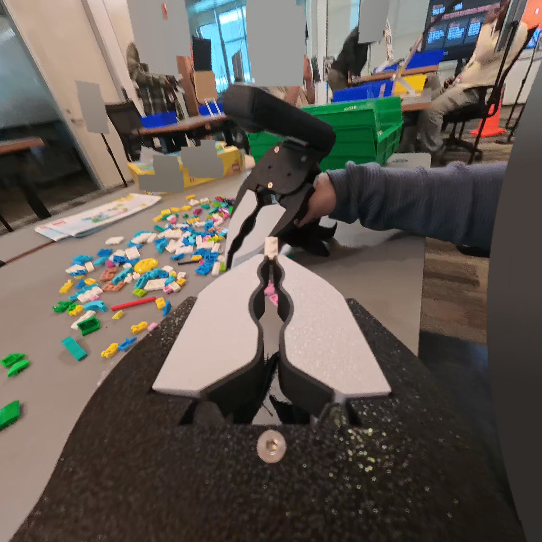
> Compared with the surface at (427, 46), is the surface at (111, 324) farther from the camera?
(a) No
(b) Yes
a
> Determine whether the surface at (370, 259) is positioned at a distance of less than 4.7 inches from the camera.
(a) Yes
(b) No
b
> Estimate the camera's range to the surface at (516, 56).
(a) 59 inches
(b) 40 inches
(c) 86 inches
(d) 27 inches
c
> what is distance of the surface at (37, 18) to the camera
(a) 77 inches
(b) 112 inches
b
> dist the surface at (427, 46) to the surface at (111, 324)?
(a) 27 inches
(b) 243 inches
(c) 56 inches
(d) 117 inches
b
> Estimate the distance that separates the surface at (305, 123) and the surface at (37, 18).
(a) 353 inches
(b) 184 inches
b
> Please report the distance between the lens and the surface at (17, 421).
(a) 13 inches
(b) 7 inches
(c) 25 inches
b
> Tell me how far it is between the surface at (516, 56) and the surface at (370, 259).
(a) 131 inches
(b) 84 inches
(c) 54 inches
a
